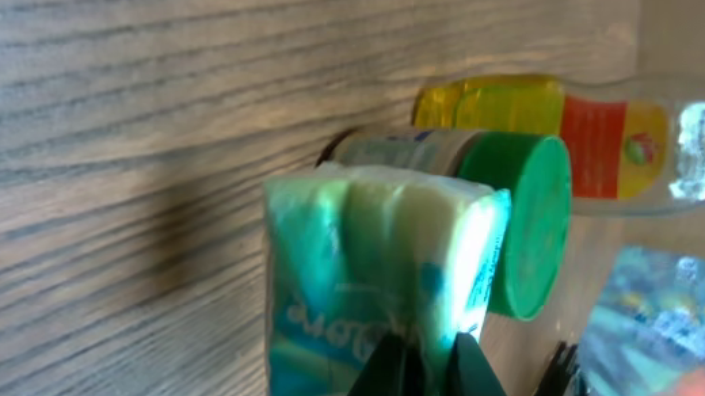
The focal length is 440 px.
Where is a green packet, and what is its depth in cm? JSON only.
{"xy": [384, 235], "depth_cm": 9.0}
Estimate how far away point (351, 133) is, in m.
0.19
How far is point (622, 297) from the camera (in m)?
0.95
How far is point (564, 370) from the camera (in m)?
0.52
